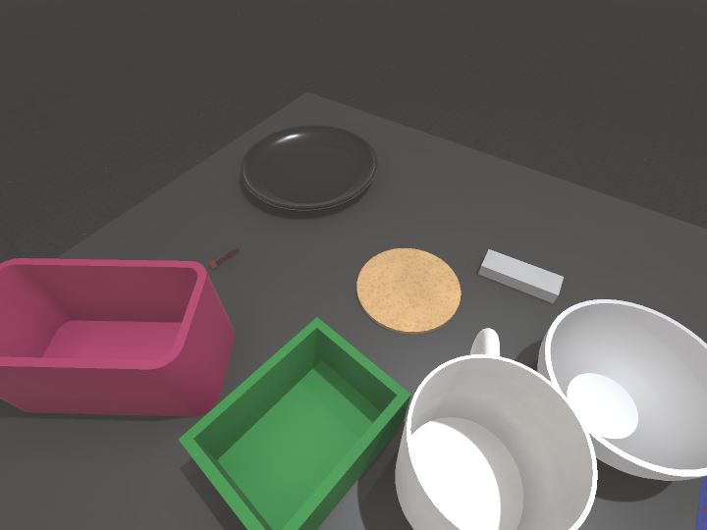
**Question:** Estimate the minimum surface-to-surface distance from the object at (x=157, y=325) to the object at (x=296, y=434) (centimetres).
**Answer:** about 3 cm

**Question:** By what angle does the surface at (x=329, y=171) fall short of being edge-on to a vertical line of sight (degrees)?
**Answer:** about 90 deg

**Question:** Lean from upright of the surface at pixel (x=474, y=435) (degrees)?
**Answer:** about 90 deg

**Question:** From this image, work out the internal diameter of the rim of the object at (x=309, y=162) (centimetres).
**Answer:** about 16 cm

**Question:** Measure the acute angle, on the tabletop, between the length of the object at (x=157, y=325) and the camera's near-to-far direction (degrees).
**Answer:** about 88 deg

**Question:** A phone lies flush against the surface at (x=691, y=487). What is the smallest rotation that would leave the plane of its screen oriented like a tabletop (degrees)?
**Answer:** about 0 deg

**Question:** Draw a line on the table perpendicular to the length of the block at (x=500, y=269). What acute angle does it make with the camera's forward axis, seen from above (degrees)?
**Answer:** about 29 deg

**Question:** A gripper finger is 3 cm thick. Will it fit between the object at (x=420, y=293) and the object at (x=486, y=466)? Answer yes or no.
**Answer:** yes

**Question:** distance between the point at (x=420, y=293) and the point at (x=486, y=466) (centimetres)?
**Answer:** about 15 cm

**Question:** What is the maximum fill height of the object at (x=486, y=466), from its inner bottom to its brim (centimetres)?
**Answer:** about 10 cm

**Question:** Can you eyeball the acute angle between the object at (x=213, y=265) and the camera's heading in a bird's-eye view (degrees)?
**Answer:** about 45 deg

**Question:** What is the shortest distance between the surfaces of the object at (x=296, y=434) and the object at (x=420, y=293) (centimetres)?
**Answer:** about 5 cm

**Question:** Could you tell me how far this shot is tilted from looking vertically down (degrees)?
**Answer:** about 39 deg

